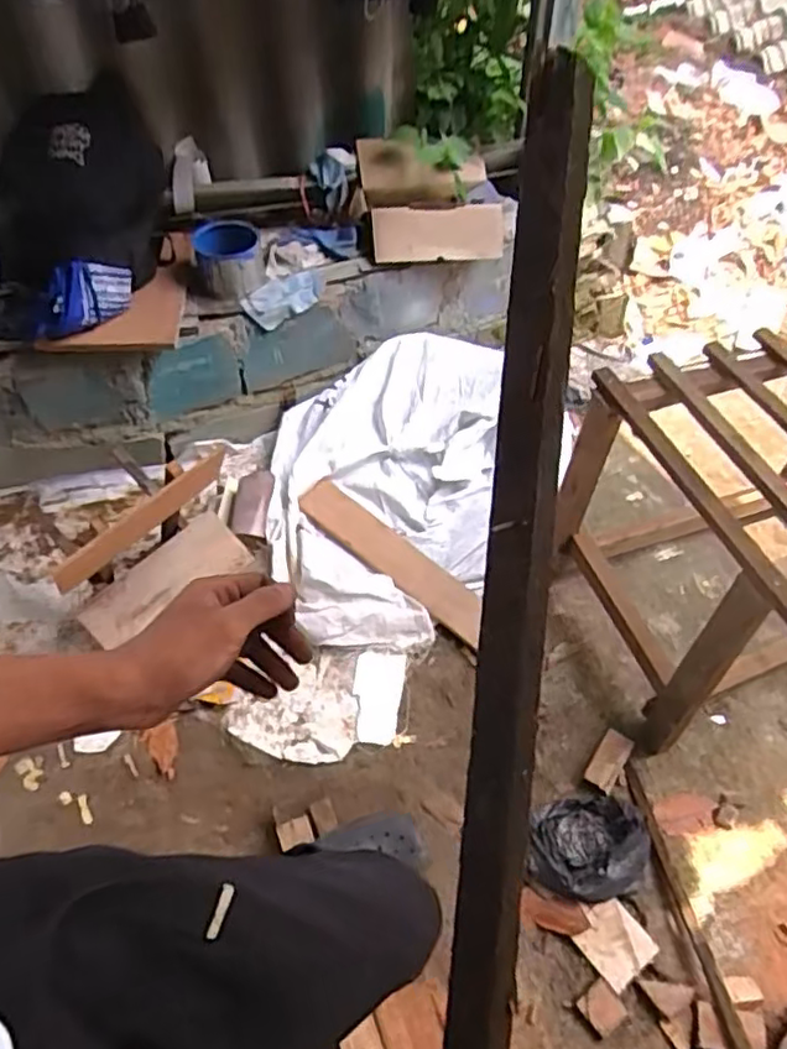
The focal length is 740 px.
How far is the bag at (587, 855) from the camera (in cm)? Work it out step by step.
Endpoints: (528, 847), (650, 847)
True span ≈ 20.9 cm
Apparent span = 650 - 528 = 122 px
Distance = focal length × true span / apparent span = 740 × 20.9 / 122 = 126.8 cm
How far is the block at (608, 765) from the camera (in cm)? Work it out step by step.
Endpoints: (624, 734), (597, 788)
True span ≈ 11.2 cm
Apparent span = √((624 - 597)² + (788 - 734)²) = 60 px
Distance = focal length × true span / apparent span = 740 × 11.2 / 60 = 138.1 cm
